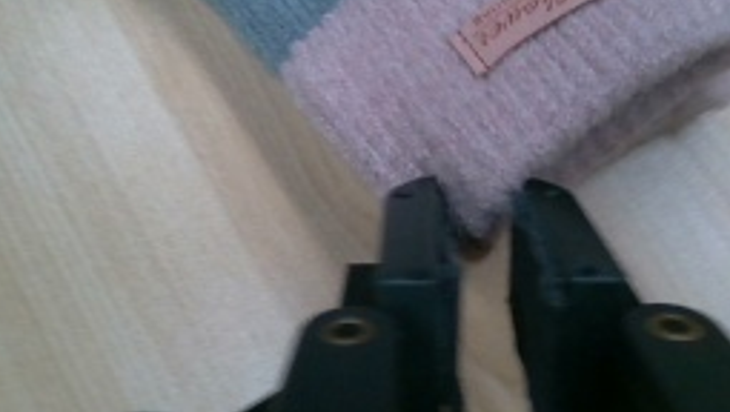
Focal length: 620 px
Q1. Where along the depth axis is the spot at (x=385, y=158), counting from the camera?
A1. Looks like 10.5 cm.

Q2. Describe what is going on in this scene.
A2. Two black gripper jaws are positioned on either side of the corner of a soft knitted item. The item has a pinkish-mauve ribbed band with a small lettered patch, and a blue section beyond it. It lies on a pale surface with a wood-like grain.

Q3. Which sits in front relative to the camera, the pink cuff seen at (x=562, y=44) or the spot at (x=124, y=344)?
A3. Pretty sure it's the pink cuff seen at (x=562, y=44).

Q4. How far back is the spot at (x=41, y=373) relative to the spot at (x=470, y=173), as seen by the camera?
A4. 5.4 cm farther.

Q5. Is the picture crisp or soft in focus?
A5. The picture is soft and somewhat blurry, with little fine detail.

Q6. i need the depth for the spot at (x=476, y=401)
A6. The spot at (x=476, y=401) sits about 13.3 cm away.

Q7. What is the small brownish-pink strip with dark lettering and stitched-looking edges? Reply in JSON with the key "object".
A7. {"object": "label"}

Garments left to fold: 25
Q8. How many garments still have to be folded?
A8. There are 25 garments left to fold.

